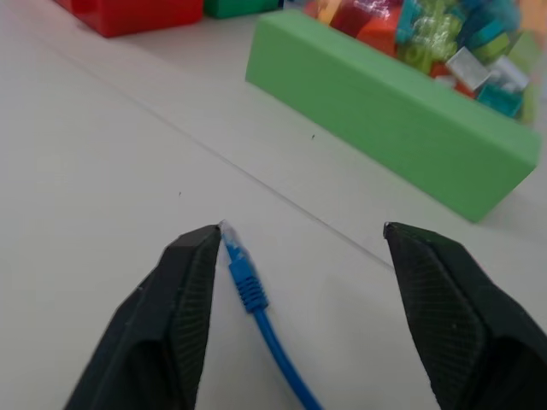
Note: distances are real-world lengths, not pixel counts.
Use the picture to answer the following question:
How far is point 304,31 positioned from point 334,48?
28mm

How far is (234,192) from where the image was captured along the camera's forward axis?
0.189 metres

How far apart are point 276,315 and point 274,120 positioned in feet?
0.532

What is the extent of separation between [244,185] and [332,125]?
103 millimetres

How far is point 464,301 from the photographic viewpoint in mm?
63

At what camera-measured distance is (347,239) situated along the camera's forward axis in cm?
18.7

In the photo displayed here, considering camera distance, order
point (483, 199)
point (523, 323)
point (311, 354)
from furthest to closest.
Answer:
point (483, 199) → point (311, 354) → point (523, 323)

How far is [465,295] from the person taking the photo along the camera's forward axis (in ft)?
0.208

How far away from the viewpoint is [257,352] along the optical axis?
0.126m

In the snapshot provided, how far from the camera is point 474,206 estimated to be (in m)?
0.226

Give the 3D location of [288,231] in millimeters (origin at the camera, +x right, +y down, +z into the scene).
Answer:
(10, 15, 179)

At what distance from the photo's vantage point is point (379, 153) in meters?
0.246

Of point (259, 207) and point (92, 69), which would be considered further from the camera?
point (92, 69)

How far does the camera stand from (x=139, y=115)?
216mm

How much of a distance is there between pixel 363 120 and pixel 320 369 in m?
0.174

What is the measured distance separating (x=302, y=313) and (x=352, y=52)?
0.186 meters

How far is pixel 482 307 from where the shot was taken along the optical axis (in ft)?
0.200

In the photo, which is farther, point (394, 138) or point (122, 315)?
point (394, 138)

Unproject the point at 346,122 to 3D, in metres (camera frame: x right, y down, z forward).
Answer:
(0.058, -0.061, 0.251)

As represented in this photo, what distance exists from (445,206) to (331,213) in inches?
3.74

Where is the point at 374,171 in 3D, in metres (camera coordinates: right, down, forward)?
(0.078, -0.024, 0.248)

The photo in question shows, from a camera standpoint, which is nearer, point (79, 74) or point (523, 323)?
point (523, 323)

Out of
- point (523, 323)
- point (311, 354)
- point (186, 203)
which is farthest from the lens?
point (186, 203)
